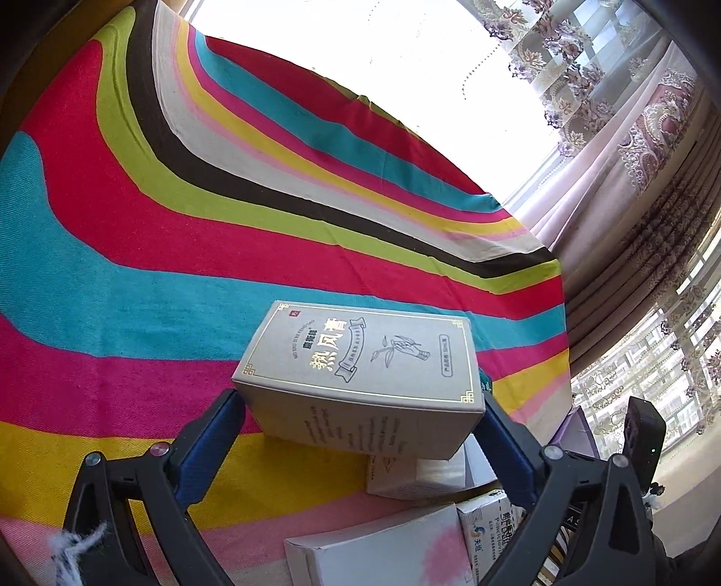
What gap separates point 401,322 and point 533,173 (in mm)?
970

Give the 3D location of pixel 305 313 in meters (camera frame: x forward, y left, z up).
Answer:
(0.121, 0.022, -0.001)

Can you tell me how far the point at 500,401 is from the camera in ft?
0.917

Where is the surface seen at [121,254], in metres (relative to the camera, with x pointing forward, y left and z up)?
(0.127, 0.149, 0.036)

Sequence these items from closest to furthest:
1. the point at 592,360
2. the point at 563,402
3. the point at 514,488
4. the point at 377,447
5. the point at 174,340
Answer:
the point at 514,488
the point at 377,447
the point at 174,340
the point at 563,402
the point at 592,360

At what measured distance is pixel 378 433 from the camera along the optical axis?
99 mm

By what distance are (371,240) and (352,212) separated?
0.059m

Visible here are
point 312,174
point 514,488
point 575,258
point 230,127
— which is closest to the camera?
point 514,488

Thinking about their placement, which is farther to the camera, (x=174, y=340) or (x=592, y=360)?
(x=592, y=360)

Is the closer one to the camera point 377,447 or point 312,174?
point 377,447

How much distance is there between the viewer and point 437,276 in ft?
1.275

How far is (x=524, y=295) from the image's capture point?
551 mm

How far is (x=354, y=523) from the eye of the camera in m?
0.119

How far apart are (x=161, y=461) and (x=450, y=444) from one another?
104 mm

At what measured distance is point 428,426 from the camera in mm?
90

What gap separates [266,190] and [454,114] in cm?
51.0

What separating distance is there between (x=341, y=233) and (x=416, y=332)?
8.76 inches

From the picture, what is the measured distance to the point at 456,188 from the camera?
25.09 inches

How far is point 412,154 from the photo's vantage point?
0.527 meters

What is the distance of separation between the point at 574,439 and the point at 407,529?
0.665 metres

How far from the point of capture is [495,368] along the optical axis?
12.53 inches

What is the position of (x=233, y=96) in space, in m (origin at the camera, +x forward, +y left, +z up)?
(0.284, 0.178, 0.311)

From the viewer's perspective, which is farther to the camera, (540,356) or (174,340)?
(540,356)
